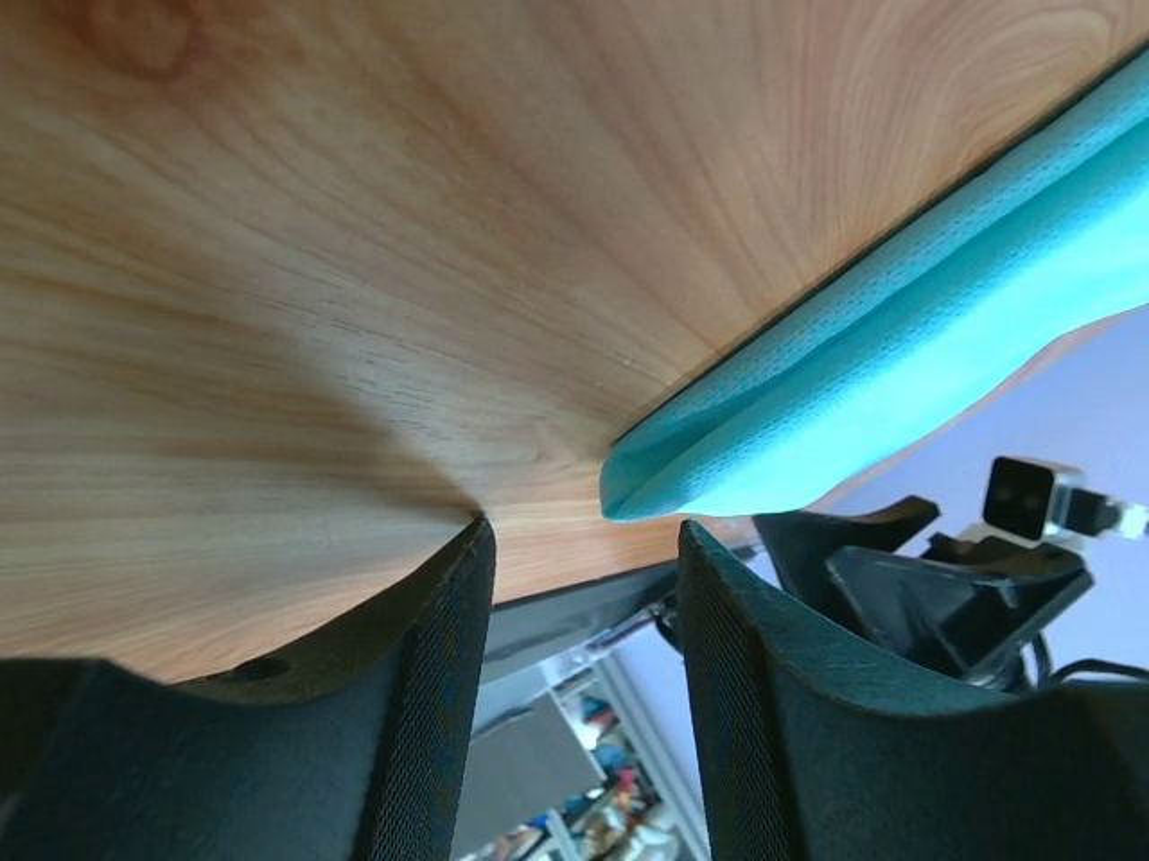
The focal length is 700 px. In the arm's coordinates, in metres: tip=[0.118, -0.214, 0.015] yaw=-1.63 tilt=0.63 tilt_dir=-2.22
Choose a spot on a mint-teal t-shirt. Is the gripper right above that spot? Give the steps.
Mint-teal t-shirt: at (860, 377)
Where the gripper would land: (553, 485)
Gap right in the picture: about 0.057 m
Gap up in the picture: about 0.027 m
Picture right, in the arm's axes = (cos(yaw), sin(yaw)) = (cos(-1.63), sin(-1.63)) = (-0.059, -0.998)
Picture up, in the arm's axes = (-sin(yaw), cos(yaw)) = (0.998, -0.059)
Move = gap right * picture right + gap up * picture up = 0.057 * (-0.059, -0.998) + 0.027 * (0.998, -0.059) = (0.024, -0.058) m
Target = tip + move = (0.118, -0.214) + (0.024, -0.058) = (0.142, -0.272) m
Length of the move = sqrt(0.024^2 + (-0.058)^2) = 0.063 m
Lined up (within 0.02 m)? 0.063 >= 0.02, so no
